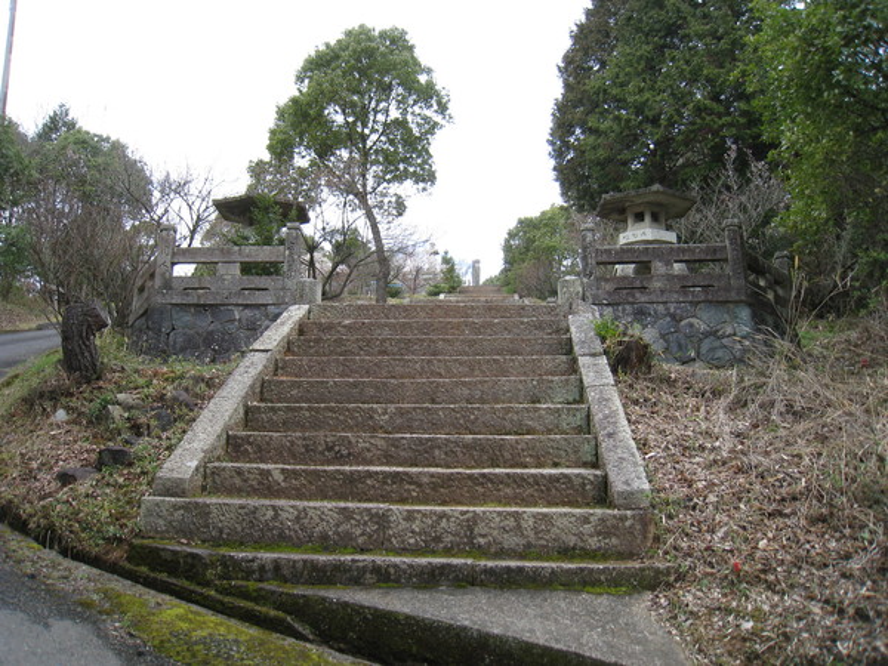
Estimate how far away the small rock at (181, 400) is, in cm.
546.5
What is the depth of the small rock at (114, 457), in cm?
456.6
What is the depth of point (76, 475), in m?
4.453
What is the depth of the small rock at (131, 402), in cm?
552.3
